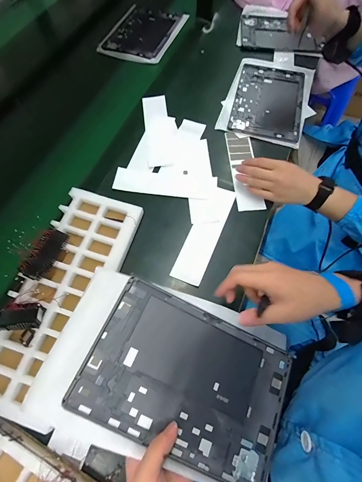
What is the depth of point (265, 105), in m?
0.652
